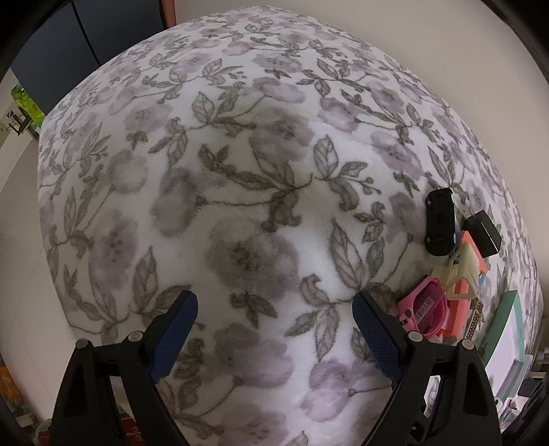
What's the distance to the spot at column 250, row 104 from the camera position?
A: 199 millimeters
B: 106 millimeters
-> A
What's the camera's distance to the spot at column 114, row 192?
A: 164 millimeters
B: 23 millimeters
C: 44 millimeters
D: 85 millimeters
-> A
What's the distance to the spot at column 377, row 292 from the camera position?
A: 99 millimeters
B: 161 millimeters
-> B
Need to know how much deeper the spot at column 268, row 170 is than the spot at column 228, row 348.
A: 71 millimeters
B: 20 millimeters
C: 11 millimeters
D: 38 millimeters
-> D
